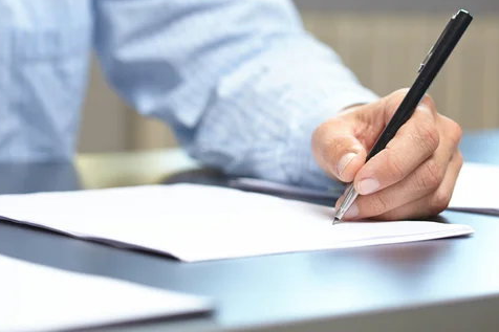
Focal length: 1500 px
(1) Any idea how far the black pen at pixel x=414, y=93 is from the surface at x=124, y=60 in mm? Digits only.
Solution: 410
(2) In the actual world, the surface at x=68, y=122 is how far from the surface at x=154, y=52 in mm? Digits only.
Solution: 104
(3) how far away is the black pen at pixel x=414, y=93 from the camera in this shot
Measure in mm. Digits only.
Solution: 813
